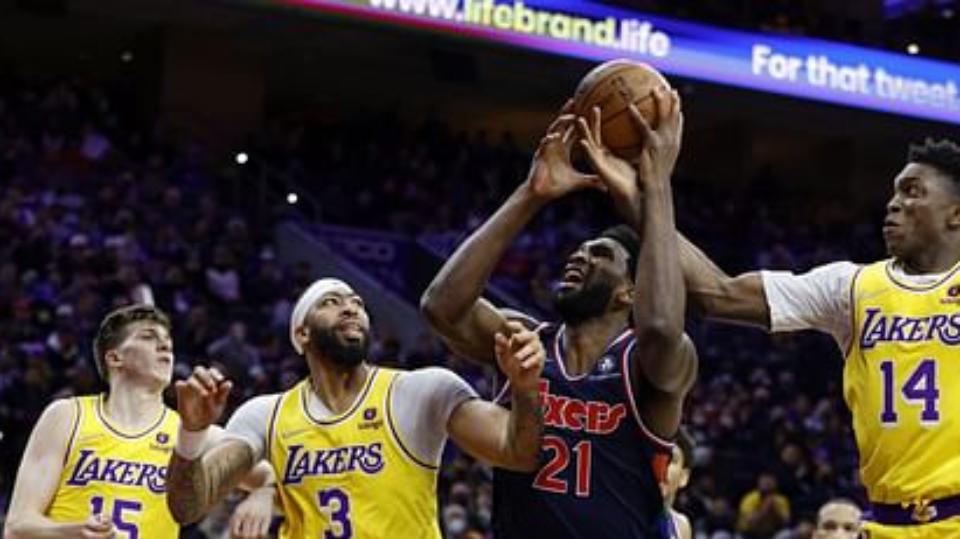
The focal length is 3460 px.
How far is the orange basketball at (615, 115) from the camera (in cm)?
1052.8
